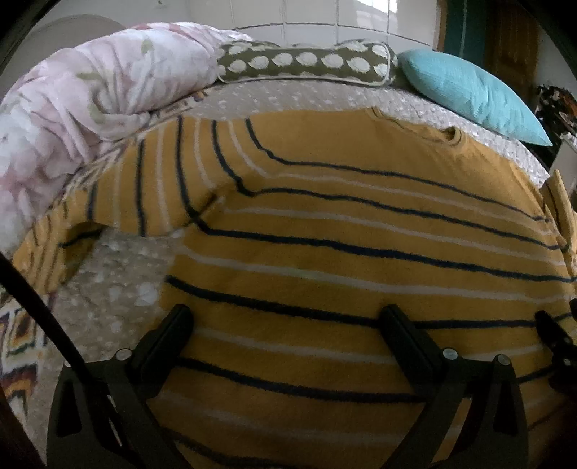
| point (217,329) vs point (157,87) nearer | point (217,329) |
| point (277,425) depth (from camera) | 7.2 centimetres |
| point (270,90) distance from lens | 35.6 centimetres |
| depth to point (343,160) | 18.4 centimetres |
| line length point (343,160) to point (418,173) | 7.2 centimetres |
